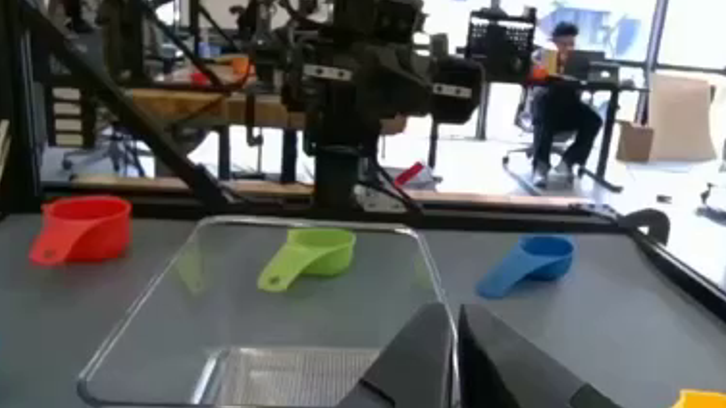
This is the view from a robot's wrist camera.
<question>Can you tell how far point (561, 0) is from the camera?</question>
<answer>Approx. 4.25 m.</answer>
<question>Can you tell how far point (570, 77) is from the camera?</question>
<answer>Approx. 3.99 m.</answer>
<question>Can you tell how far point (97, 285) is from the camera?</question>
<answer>Approx. 0.54 m.</answer>
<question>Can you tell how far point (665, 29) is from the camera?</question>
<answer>Approx. 4.32 m.</answer>
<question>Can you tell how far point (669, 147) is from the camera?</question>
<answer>Approx. 4.37 m.</answer>
